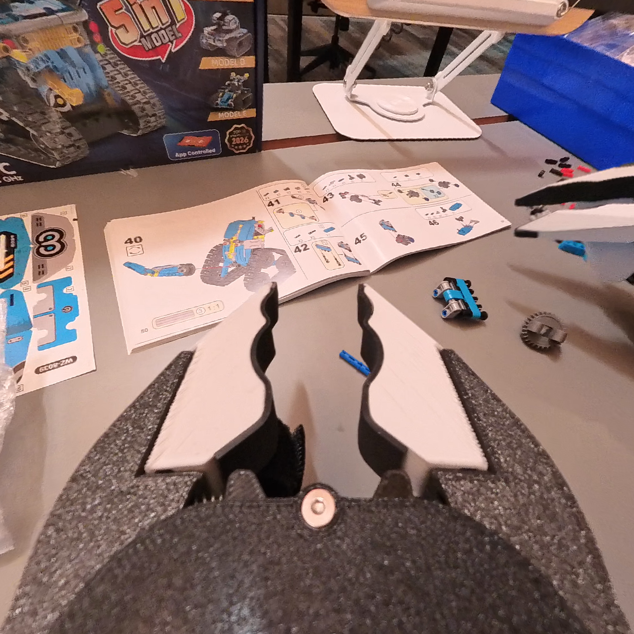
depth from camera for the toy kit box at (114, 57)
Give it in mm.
222 millimeters.
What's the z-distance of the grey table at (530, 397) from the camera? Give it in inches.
8.1 inches.
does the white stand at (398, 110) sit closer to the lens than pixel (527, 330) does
No.
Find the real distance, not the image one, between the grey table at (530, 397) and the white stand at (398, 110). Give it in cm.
They're about 40.7 centimeters apart.
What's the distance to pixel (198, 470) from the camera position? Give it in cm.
Close to 6.2 centimeters.
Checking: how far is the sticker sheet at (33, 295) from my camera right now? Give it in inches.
The sticker sheet at (33, 295) sits about 8.2 inches away.
